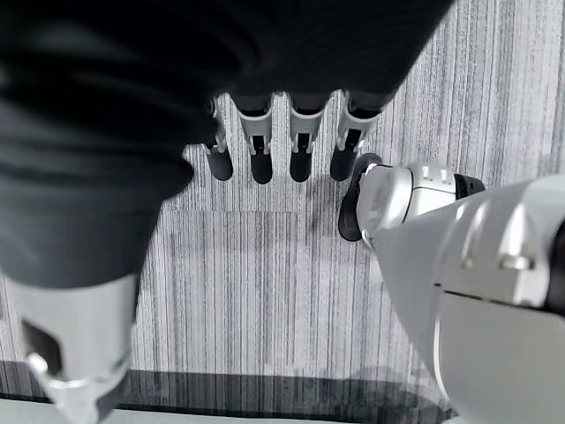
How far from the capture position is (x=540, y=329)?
0.075 meters

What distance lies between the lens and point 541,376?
7.3cm

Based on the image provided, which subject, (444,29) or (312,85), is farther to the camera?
(444,29)

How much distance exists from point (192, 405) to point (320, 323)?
36.1 centimetres

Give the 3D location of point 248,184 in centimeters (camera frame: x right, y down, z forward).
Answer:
(-4.3, -8.6, 58.0)

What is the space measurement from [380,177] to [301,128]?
0.205 meters

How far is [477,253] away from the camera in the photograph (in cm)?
10.5

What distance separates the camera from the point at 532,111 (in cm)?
53.3

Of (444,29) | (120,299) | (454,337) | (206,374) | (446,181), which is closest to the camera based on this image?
(120,299)

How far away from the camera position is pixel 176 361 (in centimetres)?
64.4

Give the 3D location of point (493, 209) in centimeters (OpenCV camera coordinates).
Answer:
(8.4, -0.6, 10.5)

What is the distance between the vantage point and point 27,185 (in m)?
0.044

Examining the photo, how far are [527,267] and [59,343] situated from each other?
12.5cm

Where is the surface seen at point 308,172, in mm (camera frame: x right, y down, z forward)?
(25, -33, 174)

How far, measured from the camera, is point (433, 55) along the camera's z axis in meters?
0.529

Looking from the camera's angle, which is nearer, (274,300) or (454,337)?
(454,337)

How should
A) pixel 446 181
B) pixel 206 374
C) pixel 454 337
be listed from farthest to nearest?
pixel 206 374
pixel 446 181
pixel 454 337

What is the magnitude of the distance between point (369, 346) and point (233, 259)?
35.8 cm

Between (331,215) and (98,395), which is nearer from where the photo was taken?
(98,395)

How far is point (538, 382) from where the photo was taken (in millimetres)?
74

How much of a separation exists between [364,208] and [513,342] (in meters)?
0.302

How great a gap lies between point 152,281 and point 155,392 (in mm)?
271

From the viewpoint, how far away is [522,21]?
1.681 ft
